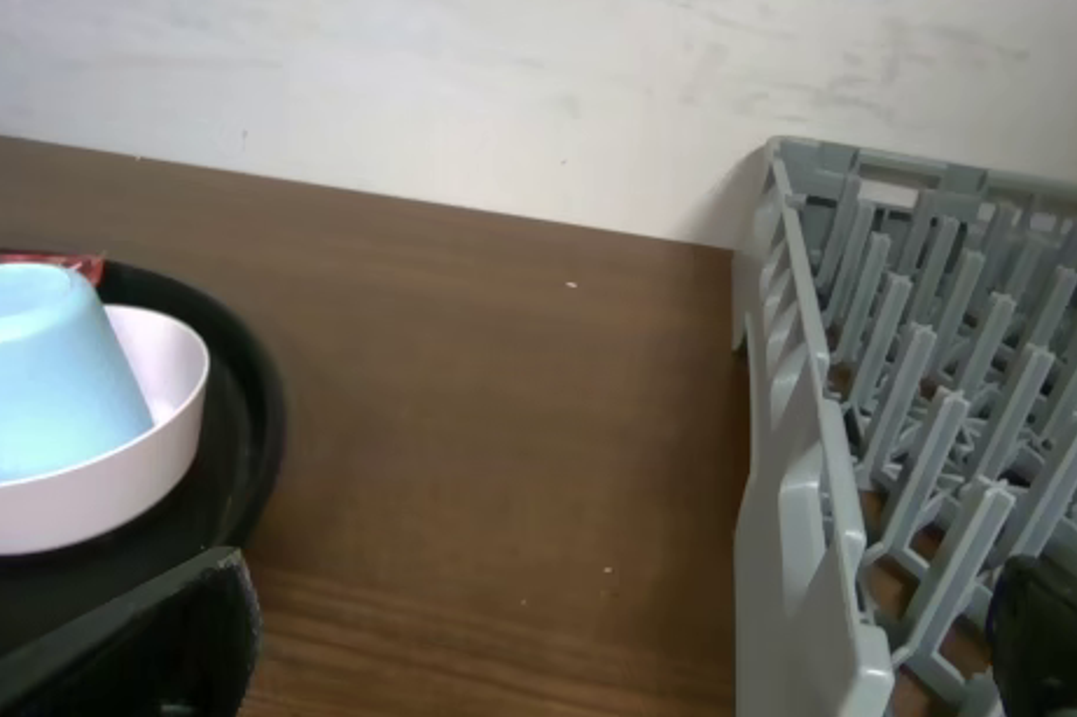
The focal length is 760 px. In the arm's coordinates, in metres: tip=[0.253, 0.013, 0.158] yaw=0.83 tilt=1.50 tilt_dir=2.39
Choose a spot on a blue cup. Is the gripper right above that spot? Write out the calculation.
Blue cup: pixel (29, 405)
Going straight down, the gripper lands: below the image
Error right in the image ≈ -0.193 m
Error up in the image ≈ 0.147 m
Image right, in the arm's axes = (cos(yaw), sin(yaw)) = (cos(0.83), sin(0.83)) = (0.675, 0.738)
Image up, in the arm's axes = (-sin(yaw), cos(yaw)) = (-0.738, 0.675)
Move = error right × image right + error up × image up = -0.193 × (0.675, 0.738) + 0.147 × (-0.738, 0.675) = (-0.239, -0.043) m
Target = tip + move = (0.253, 0.013) + (-0.239, -0.043) = (0.014, -0.030) m
Distance to move = √((-0.239)² + (-0.043)²) = 0.243 m
Lined up (within 0.02 m)? 0.243 ≥ 0.02, so no
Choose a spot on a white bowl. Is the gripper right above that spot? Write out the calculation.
White bowl: pixel (29, 514)
Going straight down, the gripper lands: below the image
Error right in the image ≈ -0.191 m
Error up in the image ≈ 0.130 m
Image right, in the arm's axes = (cos(yaw), sin(yaw)) = (cos(0.83), sin(0.83)) = (0.675, 0.738)
Image up, in the arm's axes = (-sin(yaw), cos(yaw)) = (-0.738, 0.675)
Move = error right × image right + error up × image up = -0.191 × (0.675, 0.738) + 0.130 × (-0.738, 0.675) = (-0.225, -0.053) m
Target = tip + move = (0.253, 0.013) + (-0.225, -0.053) = (0.028, -0.040) m
Distance to move = √((-0.225)² + (-0.053)²) = 0.231 m
Lined up (within 0.02 m)? 0.231 ≥ 0.02, so no
